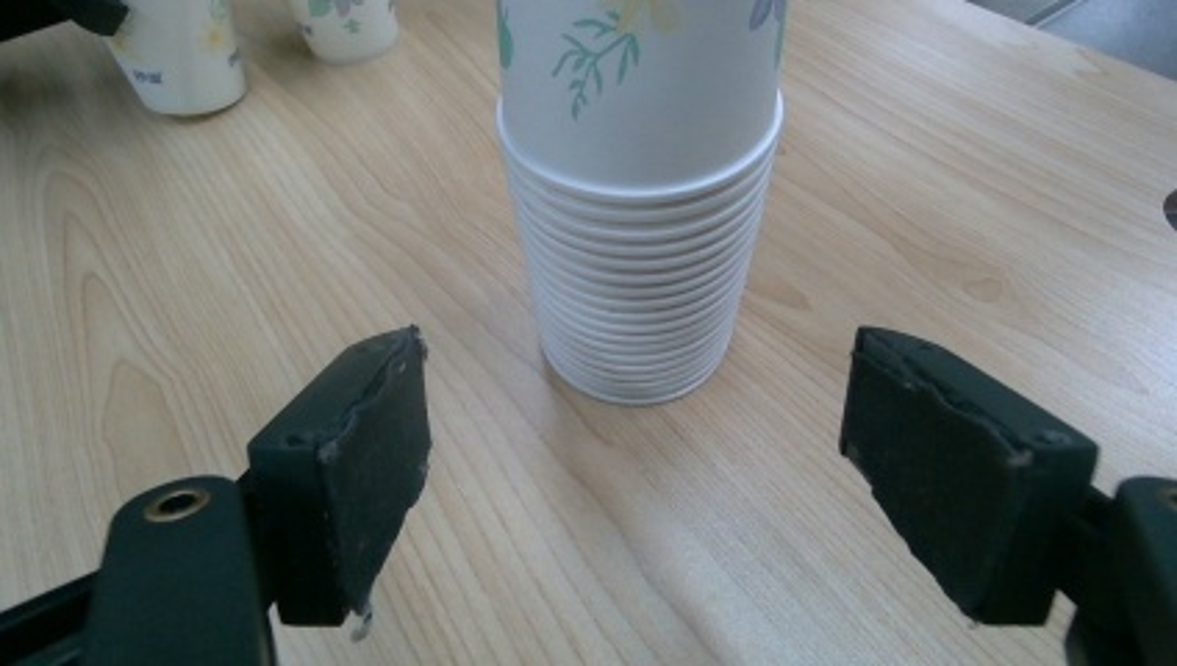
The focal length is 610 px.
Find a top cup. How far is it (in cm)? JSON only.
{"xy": [639, 76], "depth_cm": 11.4}
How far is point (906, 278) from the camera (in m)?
0.24
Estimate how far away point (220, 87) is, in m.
0.32
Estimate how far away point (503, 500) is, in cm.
19.3
